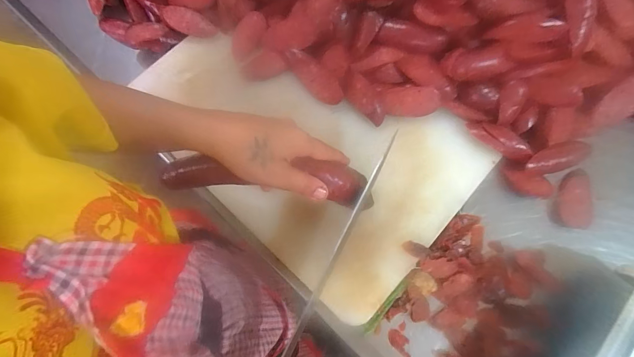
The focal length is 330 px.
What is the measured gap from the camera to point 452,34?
1.316 ft

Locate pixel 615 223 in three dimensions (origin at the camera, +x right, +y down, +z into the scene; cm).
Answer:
(37.6, 5.7, 41.3)

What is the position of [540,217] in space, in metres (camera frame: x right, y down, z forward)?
(0.282, 0.049, 0.415)

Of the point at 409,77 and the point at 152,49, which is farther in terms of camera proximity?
the point at 152,49

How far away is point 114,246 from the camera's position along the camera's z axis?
0.685 ft

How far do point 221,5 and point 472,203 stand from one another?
43.4 cm

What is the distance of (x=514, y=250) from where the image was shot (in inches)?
15.90

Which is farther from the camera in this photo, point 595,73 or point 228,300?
point 595,73

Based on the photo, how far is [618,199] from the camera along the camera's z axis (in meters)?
0.422

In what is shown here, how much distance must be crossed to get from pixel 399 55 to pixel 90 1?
485 mm

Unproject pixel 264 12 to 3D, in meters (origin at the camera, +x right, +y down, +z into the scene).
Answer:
(-0.072, -0.230, 0.460)

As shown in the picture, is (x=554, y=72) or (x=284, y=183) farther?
(x=554, y=72)

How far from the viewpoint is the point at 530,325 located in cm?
37.5

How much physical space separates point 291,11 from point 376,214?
0.965ft

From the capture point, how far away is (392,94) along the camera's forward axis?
1.392ft

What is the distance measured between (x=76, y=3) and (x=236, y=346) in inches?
24.61

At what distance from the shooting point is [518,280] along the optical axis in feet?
1.282

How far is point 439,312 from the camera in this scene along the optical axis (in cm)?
38.2

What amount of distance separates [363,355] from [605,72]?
18.21 inches

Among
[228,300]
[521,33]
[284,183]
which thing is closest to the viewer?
[284,183]

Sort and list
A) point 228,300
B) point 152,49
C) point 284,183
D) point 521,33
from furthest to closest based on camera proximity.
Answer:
point 152,49 → point 521,33 → point 228,300 → point 284,183

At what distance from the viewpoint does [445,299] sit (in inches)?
15.11

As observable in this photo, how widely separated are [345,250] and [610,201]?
348 millimetres
